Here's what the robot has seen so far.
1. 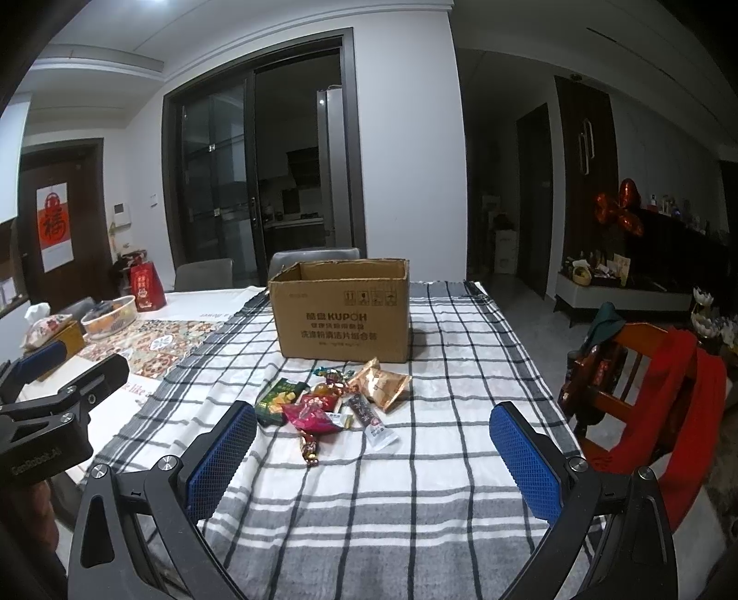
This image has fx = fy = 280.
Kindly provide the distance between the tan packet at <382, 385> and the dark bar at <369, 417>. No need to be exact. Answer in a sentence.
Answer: The straight-line distance between the tan packet at <382, 385> and the dark bar at <369, 417> is 59 millimeters.
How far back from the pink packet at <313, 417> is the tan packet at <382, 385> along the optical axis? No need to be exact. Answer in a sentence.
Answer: The offset in depth of the tan packet at <382, 385> relative to the pink packet at <313, 417> is 63 millimeters.
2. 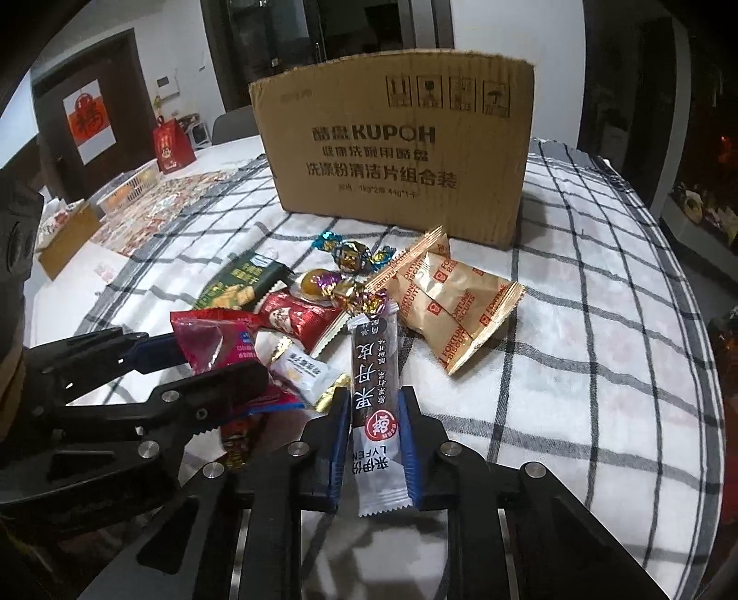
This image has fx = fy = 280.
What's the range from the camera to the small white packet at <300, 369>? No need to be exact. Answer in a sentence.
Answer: The small white packet at <300, 369> appears at a camera distance of 152 millimeters.
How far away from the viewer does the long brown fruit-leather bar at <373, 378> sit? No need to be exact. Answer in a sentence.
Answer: Seen from the camera, the long brown fruit-leather bar at <373, 378> lies at a depth of 125 millimeters.
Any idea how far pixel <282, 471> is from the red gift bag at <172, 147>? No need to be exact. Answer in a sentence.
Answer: The direct distance between pixel <282, 471> and the red gift bag at <172, 147> works out to 1031 millimeters.
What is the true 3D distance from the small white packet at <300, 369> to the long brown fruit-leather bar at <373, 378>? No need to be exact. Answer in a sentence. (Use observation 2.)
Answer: The estimated distance from the long brown fruit-leather bar at <373, 378> to the small white packet at <300, 369> is 49 millimeters.
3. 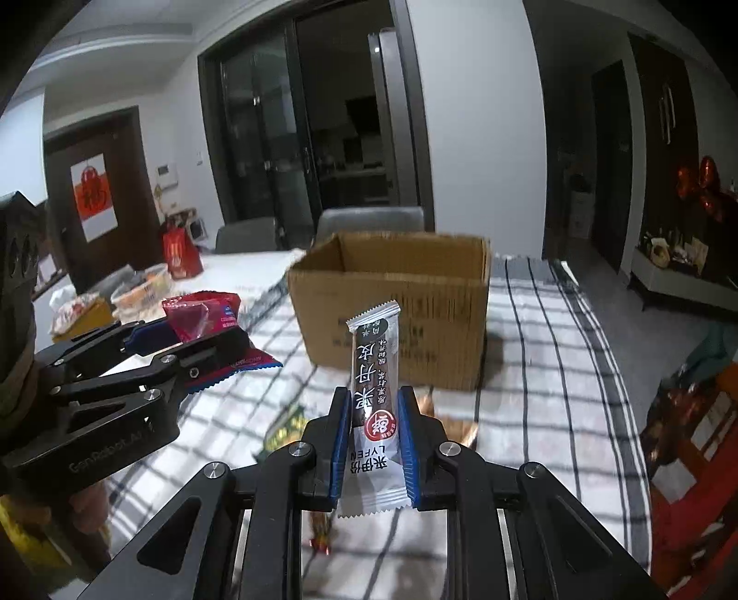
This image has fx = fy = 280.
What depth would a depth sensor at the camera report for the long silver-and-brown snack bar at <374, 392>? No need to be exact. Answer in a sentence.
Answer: The long silver-and-brown snack bar at <374, 392> sits 119 millimeters from the camera.
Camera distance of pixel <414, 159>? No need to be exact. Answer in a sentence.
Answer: The z-distance from the camera to pixel <414, 159> is 1360 millimeters.
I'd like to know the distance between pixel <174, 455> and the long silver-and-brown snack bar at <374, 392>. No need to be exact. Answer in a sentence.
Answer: Measured in 3D, the distance from pixel <174, 455> to the long silver-and-brown snack bar at <374, 392> is 349 millimeters.
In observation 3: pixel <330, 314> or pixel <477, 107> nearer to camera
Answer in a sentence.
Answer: Looking at pixel <330, 314> and pixel <477, 107>, what sits nearer the lens is pixel <330, 314>.
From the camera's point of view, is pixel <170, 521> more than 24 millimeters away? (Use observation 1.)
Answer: yes
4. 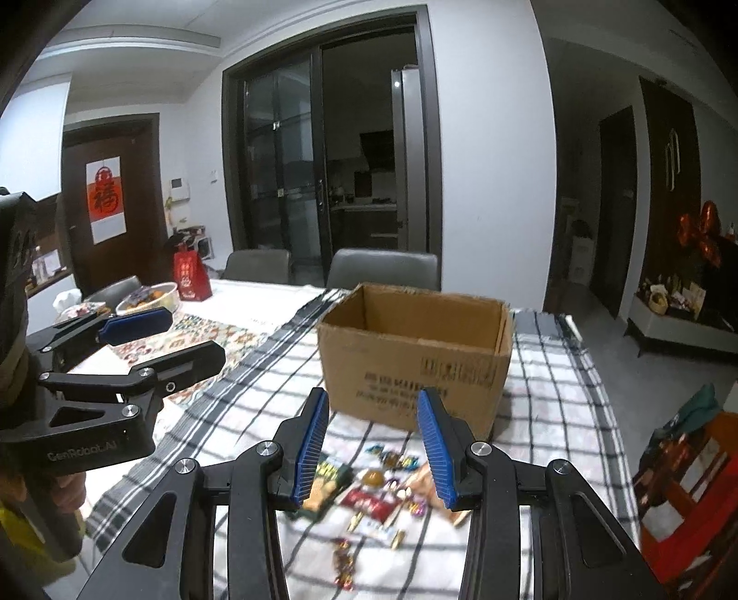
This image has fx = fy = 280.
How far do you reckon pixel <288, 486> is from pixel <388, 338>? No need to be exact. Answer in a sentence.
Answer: Going straight from pixel <288, 486> to pixel <388, 338> covers 248 millimeters.
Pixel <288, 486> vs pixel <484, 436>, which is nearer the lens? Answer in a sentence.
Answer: Looking at pixel <288, 486> and pixel <484, 436>, what sits nearer the lens is pixel <288, 486>.
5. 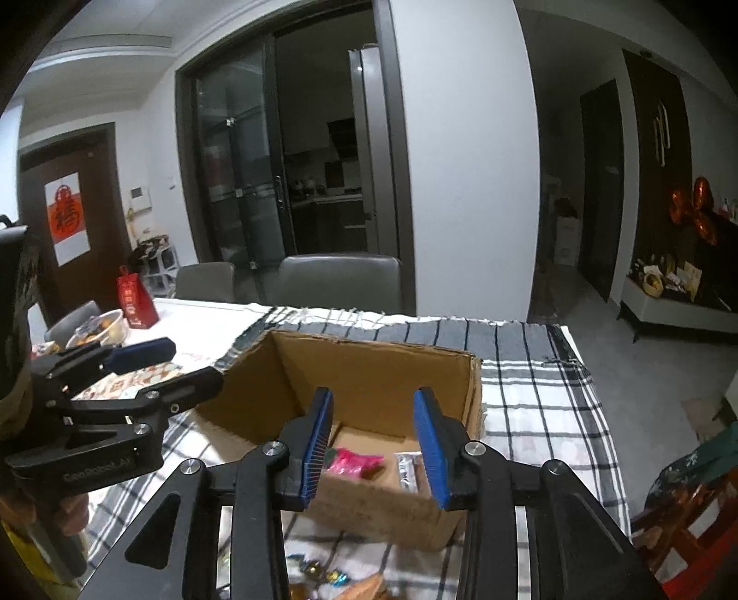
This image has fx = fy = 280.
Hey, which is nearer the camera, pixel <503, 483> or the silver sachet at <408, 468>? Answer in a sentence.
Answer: Comparing pixel <503, 483> with the silver sachet at <408, 468>, the nearer to the camera is pixel <503, 483>.
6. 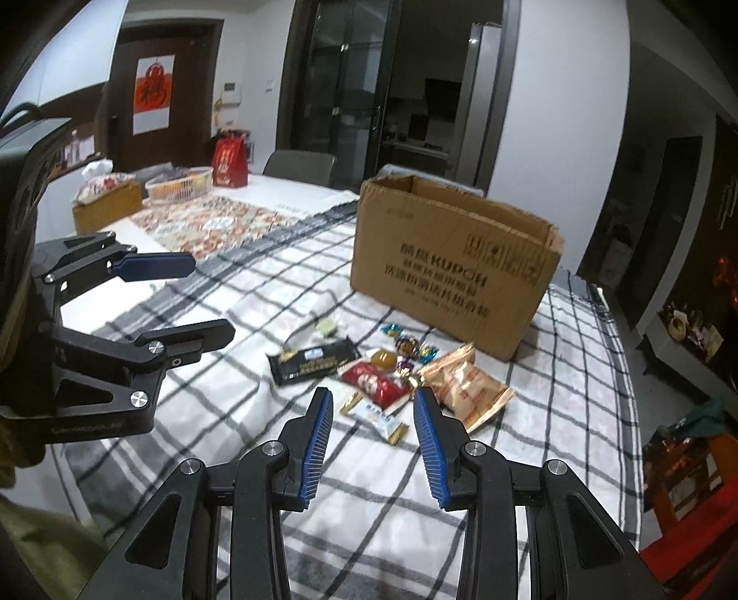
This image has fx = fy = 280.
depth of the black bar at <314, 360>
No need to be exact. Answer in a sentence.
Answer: The depth of the black bar at <314, 360> is 276 millimeters.
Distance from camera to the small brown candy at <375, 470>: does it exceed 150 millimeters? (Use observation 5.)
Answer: yes
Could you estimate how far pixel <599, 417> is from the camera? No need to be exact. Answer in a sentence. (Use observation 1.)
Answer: Along the camera's viewing axis, pixel <599, 417> is 506 millimeters out.
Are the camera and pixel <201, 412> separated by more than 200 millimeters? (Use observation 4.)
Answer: yes
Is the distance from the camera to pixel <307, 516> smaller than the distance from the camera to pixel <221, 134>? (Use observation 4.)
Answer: yes
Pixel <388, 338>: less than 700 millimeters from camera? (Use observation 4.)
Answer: yes
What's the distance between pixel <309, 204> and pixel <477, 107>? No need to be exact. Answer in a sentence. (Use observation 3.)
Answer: The distance separating pixel <309, 204> and pixel <477, 107> is roughly 1187 millimeters.
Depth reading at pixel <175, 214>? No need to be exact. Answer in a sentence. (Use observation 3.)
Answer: The camera's distance to pixel <175, 214> comes out to 1848 millimeters.
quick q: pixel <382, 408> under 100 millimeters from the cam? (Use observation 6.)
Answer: no
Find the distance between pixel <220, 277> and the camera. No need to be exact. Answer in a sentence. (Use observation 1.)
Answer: From where the picture was taken, pixel <220, 277> is about 1042 millimeters away.
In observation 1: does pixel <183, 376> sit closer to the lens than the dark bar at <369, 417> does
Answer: no
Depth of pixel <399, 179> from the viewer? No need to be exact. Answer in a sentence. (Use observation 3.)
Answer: The estimated depth of pixel <399, 179> from the camera is 1569 millimeters.
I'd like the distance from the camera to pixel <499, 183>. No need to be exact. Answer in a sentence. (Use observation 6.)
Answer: The range from the camera to pixel <499, 183> is 1235 millimeters.
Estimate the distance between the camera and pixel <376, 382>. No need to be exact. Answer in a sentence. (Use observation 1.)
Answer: The distance from the camera to pixel <376, 382> is 397 millimeters.
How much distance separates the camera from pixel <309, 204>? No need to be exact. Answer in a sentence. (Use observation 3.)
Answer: Relative to the camera, pixel <309, 204> sits at a depth of 1729 millimeters.
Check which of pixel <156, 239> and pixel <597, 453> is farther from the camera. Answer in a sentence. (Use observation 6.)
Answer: Measured from the camera, the farther of pixel <156, 239> and pixel <597, 453> is pixel <156, 239>.
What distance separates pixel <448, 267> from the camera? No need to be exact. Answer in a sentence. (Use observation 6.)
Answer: Relative to the camera, pixel <448, 267> sits at a depth of 299 millimeters.
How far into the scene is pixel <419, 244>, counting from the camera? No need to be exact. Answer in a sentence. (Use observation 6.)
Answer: The camera is separated from pixel <419, 244> by 303 millimeters.
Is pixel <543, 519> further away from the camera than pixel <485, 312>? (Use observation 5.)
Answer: no
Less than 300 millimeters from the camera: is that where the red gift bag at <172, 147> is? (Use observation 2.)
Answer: no
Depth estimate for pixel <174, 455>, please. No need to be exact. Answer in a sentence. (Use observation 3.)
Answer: Measured from the camera, pixel <174, 455> is 280 millimeters away.
